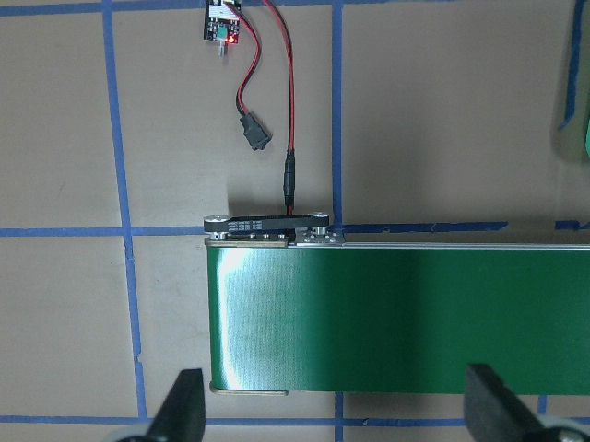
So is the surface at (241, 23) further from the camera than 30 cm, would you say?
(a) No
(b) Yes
b
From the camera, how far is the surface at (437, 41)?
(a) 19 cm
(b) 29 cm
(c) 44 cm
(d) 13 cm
c
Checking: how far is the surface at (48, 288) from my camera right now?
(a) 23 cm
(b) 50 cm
b
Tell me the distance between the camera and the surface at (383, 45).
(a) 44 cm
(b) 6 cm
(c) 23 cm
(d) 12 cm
a
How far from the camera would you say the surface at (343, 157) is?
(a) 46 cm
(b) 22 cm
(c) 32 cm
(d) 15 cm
a
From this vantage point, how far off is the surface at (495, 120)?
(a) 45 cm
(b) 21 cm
a
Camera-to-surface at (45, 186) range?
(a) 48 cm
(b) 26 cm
a
